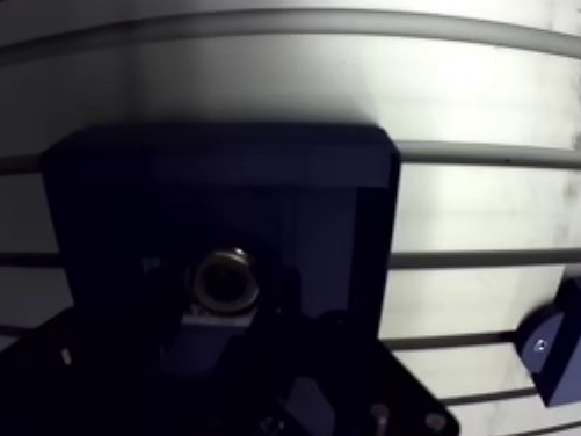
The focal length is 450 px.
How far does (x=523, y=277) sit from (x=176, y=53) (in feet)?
0.608

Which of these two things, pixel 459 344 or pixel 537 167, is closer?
pixel 537 167

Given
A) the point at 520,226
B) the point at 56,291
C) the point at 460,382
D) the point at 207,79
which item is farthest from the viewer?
the point at 460,382

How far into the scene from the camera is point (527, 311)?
0.670 feet

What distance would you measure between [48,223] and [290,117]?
12.2cm

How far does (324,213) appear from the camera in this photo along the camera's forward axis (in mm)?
176

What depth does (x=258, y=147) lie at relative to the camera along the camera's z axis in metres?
0.142

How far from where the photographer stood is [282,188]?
0.563 feet

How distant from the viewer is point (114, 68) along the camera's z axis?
15.7 cm

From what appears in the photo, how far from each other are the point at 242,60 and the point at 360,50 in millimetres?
43

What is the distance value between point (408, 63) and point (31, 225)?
18.1cm

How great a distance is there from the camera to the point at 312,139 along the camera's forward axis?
146 millimetres

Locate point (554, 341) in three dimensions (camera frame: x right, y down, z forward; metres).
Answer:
(0.142, 0.066, 0.202)

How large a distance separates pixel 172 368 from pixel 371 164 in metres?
0.148

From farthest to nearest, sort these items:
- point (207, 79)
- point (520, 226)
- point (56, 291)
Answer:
point (56, 291)
point (520, 226)
point (207, 79)

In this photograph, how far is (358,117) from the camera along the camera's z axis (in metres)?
0.164

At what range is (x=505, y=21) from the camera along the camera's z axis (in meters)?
0.144

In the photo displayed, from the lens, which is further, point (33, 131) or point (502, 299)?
point (502, 299)

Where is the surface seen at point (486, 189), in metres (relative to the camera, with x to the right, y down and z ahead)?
(0.083, -0.012, 0.175)

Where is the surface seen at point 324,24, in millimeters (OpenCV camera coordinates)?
(12, -72, 154)

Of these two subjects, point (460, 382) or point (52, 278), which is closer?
point (52, 278)

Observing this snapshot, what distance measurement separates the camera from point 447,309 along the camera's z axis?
0.667 ft

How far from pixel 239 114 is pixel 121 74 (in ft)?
0.164
